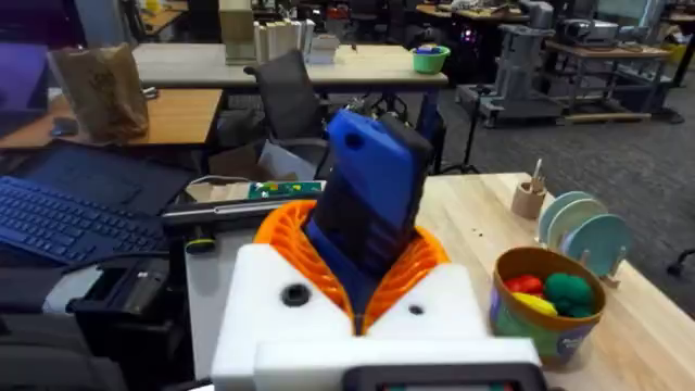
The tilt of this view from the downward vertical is 62 deg.
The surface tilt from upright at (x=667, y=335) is 90 deg.
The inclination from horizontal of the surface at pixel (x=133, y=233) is 13 deg.
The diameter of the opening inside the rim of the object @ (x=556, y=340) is 131 mm.
